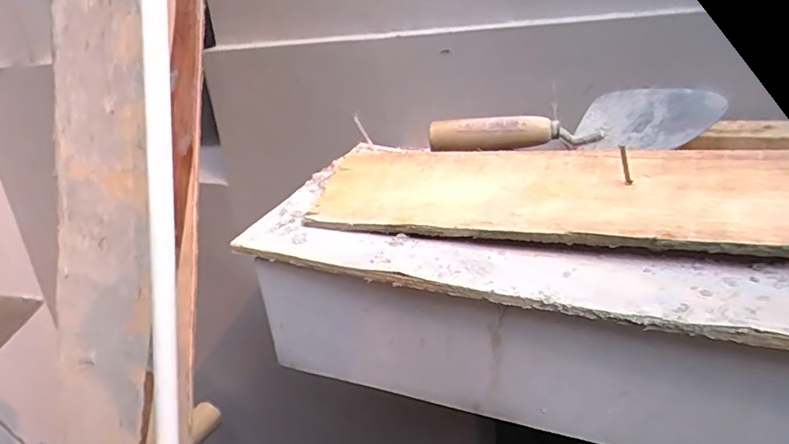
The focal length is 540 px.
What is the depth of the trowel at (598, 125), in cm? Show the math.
Edges: (434, 121), (721, 118)
Real span ≈ 29.1 cm
Apparent span = √((721 - 434)² + (121 - 118)²) = 287 px
Depth = focal length · real span / apparent span = 540 · 29.1 / 287 = 54.8 cm
